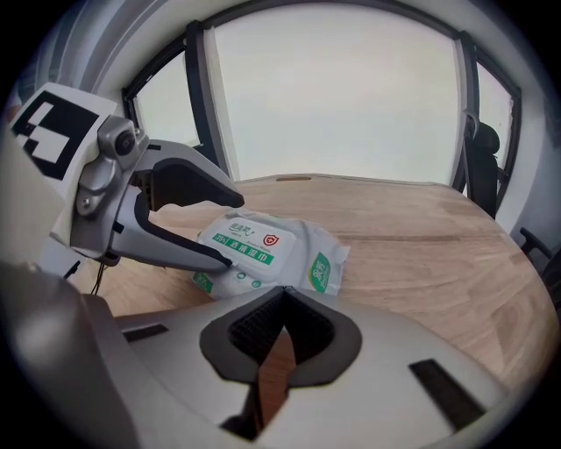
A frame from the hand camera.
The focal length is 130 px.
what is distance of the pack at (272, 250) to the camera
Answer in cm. 12.7 cm
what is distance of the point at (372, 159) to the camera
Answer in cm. 65.5 cm
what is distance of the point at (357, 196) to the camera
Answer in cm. 29.0 cm
